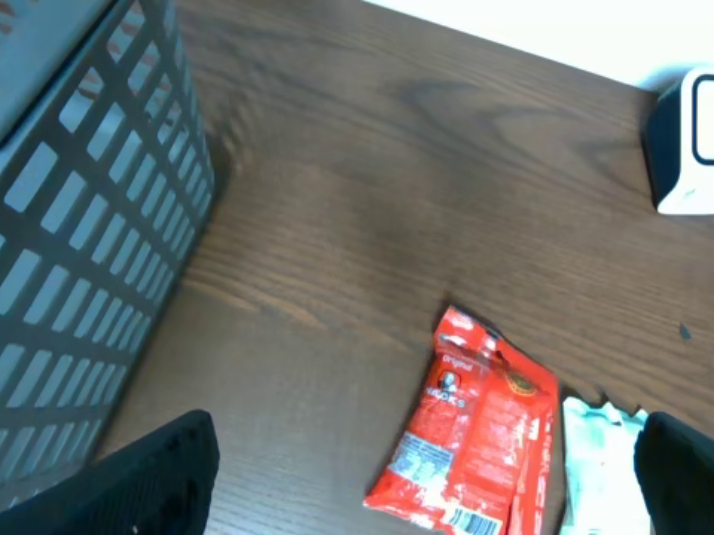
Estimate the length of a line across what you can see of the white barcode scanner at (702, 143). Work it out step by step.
Real size ≈ 14.2 cm
Edges: (702, 67), (702, 214)
Size in the image = 214 - 67 = 147 px
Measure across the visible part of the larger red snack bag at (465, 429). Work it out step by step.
Real size ≈ 12.0 cm
Edges: (417, 409), (549, 464)
Size in the image = sqrt((549 - 417)^2 + (464 - 409)^2) = 143 px
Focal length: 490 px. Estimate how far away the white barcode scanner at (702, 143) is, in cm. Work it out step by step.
Distance = focal length * real size / size in the image = 490 * 14.2 / 147 = 47.3 cm
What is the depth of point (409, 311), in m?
0.428
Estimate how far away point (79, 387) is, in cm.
27.0
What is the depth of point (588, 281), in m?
0.464
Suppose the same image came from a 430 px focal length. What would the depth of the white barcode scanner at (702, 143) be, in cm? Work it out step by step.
Distance = focal length * real size / size in the image = 430 * 14.2 / 147 = 41.5 cm
